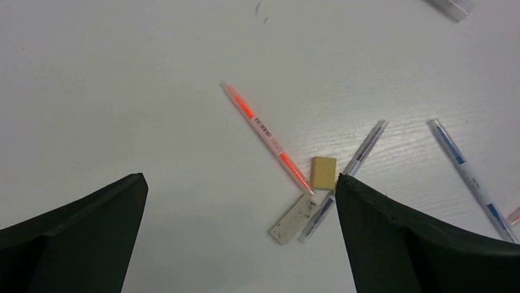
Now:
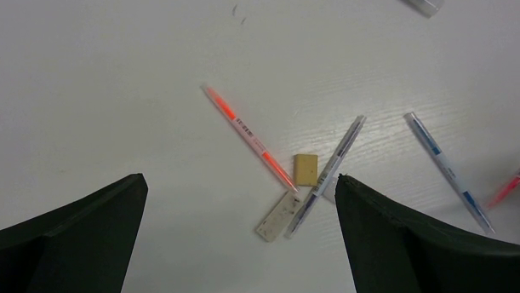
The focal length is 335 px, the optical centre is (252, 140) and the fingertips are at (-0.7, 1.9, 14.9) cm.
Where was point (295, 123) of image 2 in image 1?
[315, 125]
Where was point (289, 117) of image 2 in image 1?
[309, 119]
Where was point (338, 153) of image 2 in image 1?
[357, 158]
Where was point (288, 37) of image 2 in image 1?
[311, 36]
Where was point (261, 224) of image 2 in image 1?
[275, 226]
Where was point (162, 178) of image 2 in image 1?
[173, 177]
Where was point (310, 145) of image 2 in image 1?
[328, 148]
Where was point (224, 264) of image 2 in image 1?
[235, 265]
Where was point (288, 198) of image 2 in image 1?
[304, 201]
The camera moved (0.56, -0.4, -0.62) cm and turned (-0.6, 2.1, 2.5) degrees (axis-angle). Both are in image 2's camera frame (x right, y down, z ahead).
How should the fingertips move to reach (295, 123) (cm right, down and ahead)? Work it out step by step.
Same point in image 1: (315, 125)
Lens distortion: small
Without the rotation = (315, 125) rotated by (0.6, -2.1, -2.5) degrees = (302, 119)
Shift in x = 302 − 295 = 7 px, too small to triangulate
Depth by eye ≈ 36.4 cm
Right of the camera = (x − centre x) × depth ÷ focal length = (295 − 252) × 36.4 ÷ 335 = 4.7 cm
Down from the camera = (y − centre y) × depth ÷ focal length = (123 − 140) × 36.4 ÷ 335 = -1.8 cm
From the fingertips = (right, down, depth) − fingertips = (4.7, -1.8, 36.4) − (-0.7, 1.9, 14.9) = (5.4, -3.7, 21.5) cm
Would the fingertips close on that exact spot? no
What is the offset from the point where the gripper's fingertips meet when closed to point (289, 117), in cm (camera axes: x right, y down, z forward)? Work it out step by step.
Same point in image 1: (309, 119)
Lens distortion: small
Without the rotation = (309, 119) rotated by (0.6, -2.1, -2.5) degrees = (295, 113)
Shift in x = 295 − 289 = 6 px, too small to triangulate
Depth by eye ≈ 36.4 cm
Right of the camera = (x − centre x) × depth ÷ focal length = (289 − 252) × 36.4 ÷ 335 = 4.0 cm
Down from the camera = (y − centre y) × depth ÷ focal length = (117 − 140) × 36.4 ÷ 335 = -2.5 cm
From the fingertips = (right, down, depth) − fingertips = (4.0, -2.5, 36.4) − (-0.7, 1.9, 14.9) = (4.7, -4.4, 21.5) cm
Would the fingertips close on that exact spot? no
